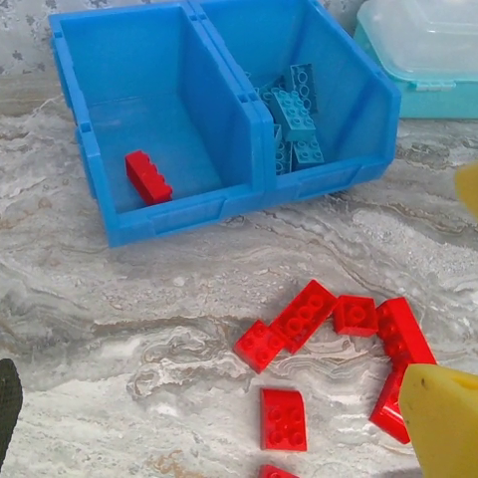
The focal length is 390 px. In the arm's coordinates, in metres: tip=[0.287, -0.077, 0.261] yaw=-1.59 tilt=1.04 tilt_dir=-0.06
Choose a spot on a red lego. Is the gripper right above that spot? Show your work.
Red lego: pixel (143, 174)
Going straight down, the gripper lands at: (182, 463)
Gap right in the image ≈ -0.050 m
Gap up in the image ≈ 0.252 m
Image right, in the arm's axes = (cos(yaw), sin(yaw)) = (cos(-1.59), sin(-1.59)) = (-0.019, -1.000)
Image up, in the arm's axes = (-sin(yaw), cos(yaw)) = (1.000, -0.019)
Move = gap right * image right + gap up * image up = -0.050 * (-0.019, -1.000) + 0.252 * (1.000, -0.019) = (0.253, 0.045) m
Goal = tip + move = (0.287, -0.077) + (0.253, 0.045) = (0.540, -0.032) m
Length of the move = sqrt(0.253^2 + 0.045^2) = 0.257 m
Lined up (within 0.02 m)? 0.257 >= 0.02, so no
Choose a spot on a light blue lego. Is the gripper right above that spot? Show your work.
Light blue lego: pixel (288, 109)
Going straight down, the gripper lands at: (182, 463)
Gap right in the image ≈ 0.108 m
Gap up in the image ≈ 0.354 m
Image right, in the arm's axes = (cos(yaw), sin(yaw)) = (cos(-1.59), sin(-1.59)) = (-0.019, -1.000)
Image up, in the arm's axes = (-sin(yaw), cos(yaw)) = (1.000, -0.019)
Move = gap right * image right + gap up * image up = 0.108 * (-0.019, -1.000) + 0.354 * (1.000, -0.019) = (0.352, -0.115) m
Goal = tip + move = (0.287, -0.077) + (0.352, -0.115) = (0.639, -0.192) m
Length of the move = sqrt(0.352^2 + (-0.115)^2) = 0.370 m
Lined up (within 0.02 m)? 0.370 >= 0.02, so no
